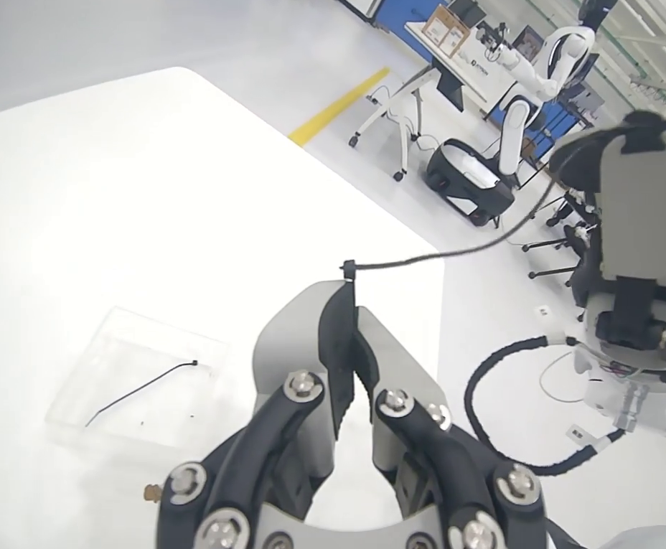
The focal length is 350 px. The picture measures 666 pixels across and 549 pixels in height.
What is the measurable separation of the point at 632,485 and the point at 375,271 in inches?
98.75

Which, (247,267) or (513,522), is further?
(247,267)

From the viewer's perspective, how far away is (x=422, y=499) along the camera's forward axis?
0.071m

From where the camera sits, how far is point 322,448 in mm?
88

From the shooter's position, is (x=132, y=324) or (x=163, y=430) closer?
(x=163, y=430)

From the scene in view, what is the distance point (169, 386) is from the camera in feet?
0.936

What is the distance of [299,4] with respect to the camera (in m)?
4.311

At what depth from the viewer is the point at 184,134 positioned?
51.2cm

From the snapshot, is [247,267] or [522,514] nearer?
[522,514]

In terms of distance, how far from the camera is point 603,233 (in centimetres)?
10.4

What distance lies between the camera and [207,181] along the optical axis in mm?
475

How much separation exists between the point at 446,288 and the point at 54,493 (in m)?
2.114

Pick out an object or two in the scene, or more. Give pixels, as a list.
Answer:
- clear shallow tray (99, 359)
- black zip tie (401, 262)

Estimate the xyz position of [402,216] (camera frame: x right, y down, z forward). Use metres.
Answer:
(0.472, -0.387, 2.326)

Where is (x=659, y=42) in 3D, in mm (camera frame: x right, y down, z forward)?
(4508, -3265, 4375)

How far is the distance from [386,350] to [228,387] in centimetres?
24.7

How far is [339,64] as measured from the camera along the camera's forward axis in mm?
3681

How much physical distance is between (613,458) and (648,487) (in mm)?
303
